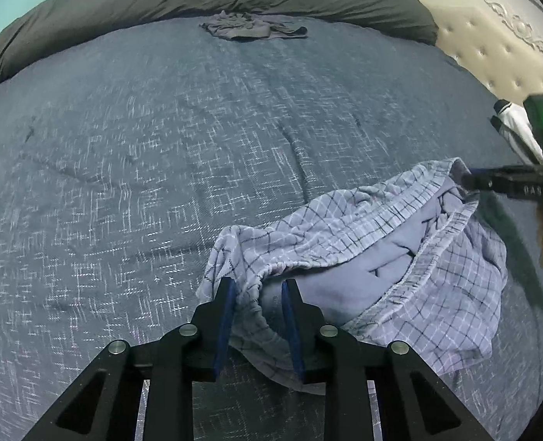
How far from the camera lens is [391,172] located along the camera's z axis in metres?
0.23

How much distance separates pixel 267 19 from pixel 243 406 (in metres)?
0.80

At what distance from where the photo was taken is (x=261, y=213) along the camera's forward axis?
7.12 inches

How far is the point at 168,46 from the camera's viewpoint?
337mm

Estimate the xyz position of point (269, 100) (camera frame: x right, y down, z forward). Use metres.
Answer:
(0.000, -0.142, 0.258)

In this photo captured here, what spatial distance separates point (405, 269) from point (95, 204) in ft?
0.81

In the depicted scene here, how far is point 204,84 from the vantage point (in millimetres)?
264

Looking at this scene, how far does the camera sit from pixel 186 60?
304 millimetres

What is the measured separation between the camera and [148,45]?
0.34 metres

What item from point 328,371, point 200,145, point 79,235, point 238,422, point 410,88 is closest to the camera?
point 328,371

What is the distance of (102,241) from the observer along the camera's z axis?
14.6cm

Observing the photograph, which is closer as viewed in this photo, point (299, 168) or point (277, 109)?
point (299, 168)

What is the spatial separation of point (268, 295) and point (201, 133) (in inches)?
6.58

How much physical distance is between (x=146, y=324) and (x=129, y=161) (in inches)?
5.60

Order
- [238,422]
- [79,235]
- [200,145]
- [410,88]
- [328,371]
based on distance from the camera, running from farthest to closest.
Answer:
[410,88], [200,145], [79,235], [238,422], [328,371]

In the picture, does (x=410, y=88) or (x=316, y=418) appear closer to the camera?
(x=316, y=418)

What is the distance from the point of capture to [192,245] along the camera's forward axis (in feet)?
0.53

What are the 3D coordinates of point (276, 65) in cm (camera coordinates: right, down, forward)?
(1.2, -24.7, 32.4)

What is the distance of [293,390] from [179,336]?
0.326 ft

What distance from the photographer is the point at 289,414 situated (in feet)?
0.37

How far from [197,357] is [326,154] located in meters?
0.21

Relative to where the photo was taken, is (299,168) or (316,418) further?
(299,168)

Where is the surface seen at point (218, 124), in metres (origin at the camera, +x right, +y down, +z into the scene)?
(-0.052, -0.097, 0.223)
